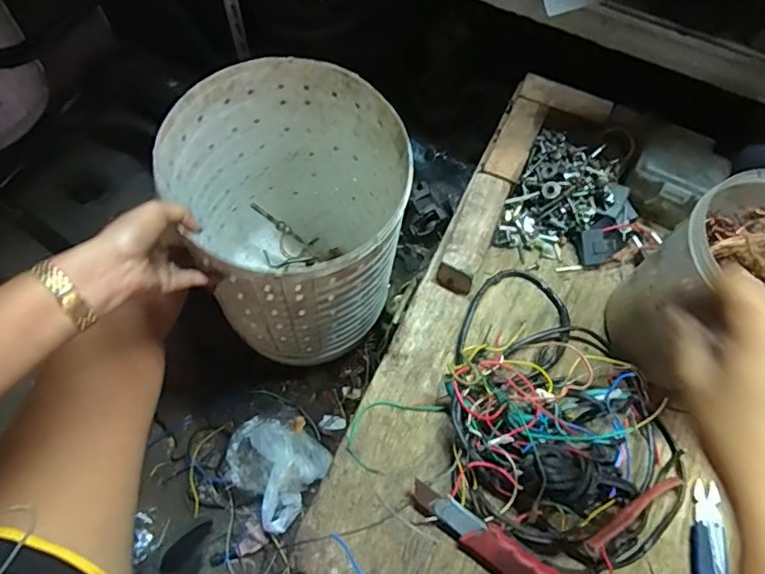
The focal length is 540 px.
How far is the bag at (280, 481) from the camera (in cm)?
75.1
